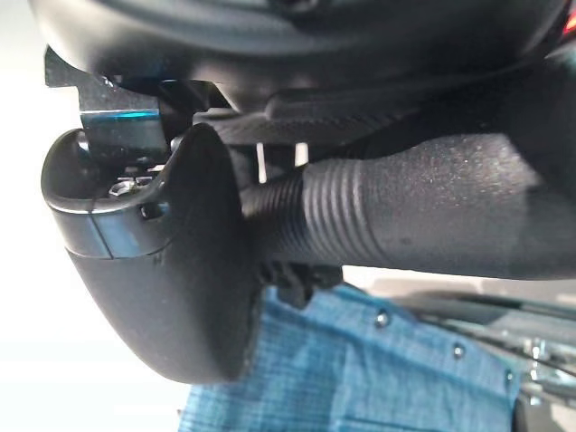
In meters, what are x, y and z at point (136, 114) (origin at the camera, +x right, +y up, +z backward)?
(-0.030, 0.020, -0.056)

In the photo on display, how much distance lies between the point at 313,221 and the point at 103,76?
2.10 inches

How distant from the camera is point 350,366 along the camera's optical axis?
7.50 inches

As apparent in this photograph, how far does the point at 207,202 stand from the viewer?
64mm

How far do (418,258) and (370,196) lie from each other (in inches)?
0.69

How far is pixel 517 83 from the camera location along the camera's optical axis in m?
0.050

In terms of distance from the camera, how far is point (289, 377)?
0.545 ft

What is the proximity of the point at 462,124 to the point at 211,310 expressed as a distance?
0.071 m

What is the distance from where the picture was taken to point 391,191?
2.38 inches

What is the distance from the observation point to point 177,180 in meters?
0.057

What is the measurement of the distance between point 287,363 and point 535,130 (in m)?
0.168

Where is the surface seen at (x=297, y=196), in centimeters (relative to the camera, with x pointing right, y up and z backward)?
(0.3, 0.5, -7.3)

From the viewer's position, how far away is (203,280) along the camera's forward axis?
0.218 ft

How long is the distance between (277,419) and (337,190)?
154 mm

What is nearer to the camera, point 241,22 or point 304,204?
point 241,22

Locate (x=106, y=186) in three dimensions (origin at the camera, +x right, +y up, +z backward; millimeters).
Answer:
(-40, 7, -61)

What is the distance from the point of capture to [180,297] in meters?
0.065

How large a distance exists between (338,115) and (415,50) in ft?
0.064

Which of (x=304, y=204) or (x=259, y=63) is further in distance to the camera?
(x=304, y=204)

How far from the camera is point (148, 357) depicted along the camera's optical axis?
0.075 meters
